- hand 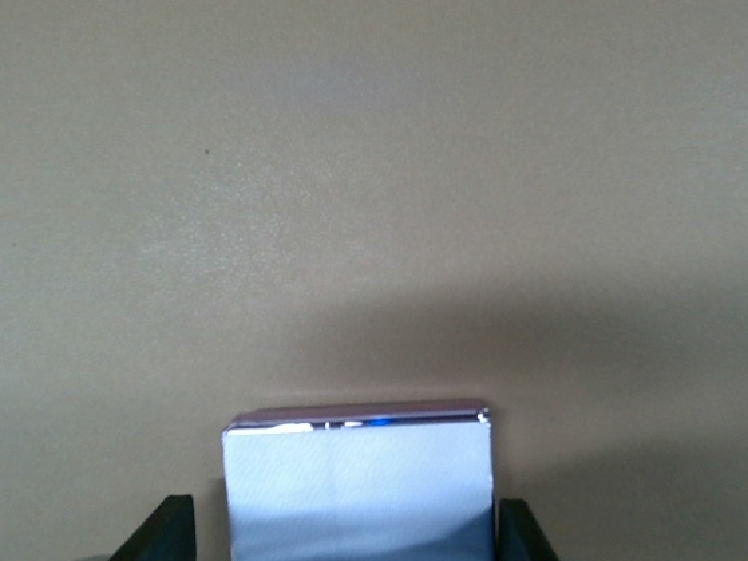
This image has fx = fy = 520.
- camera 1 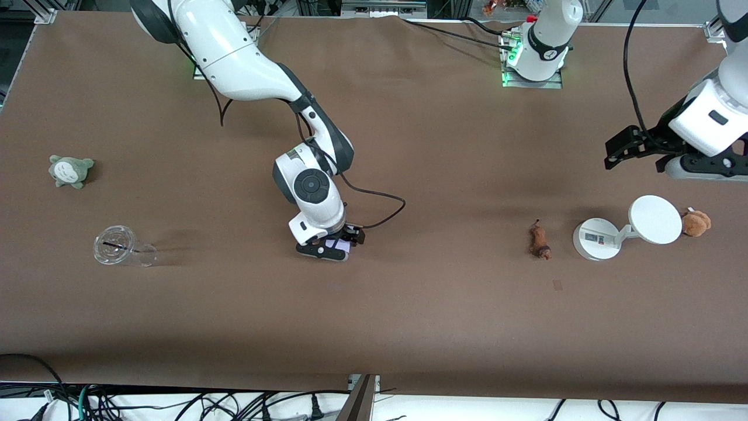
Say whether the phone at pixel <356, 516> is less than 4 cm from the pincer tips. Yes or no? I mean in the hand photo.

yes

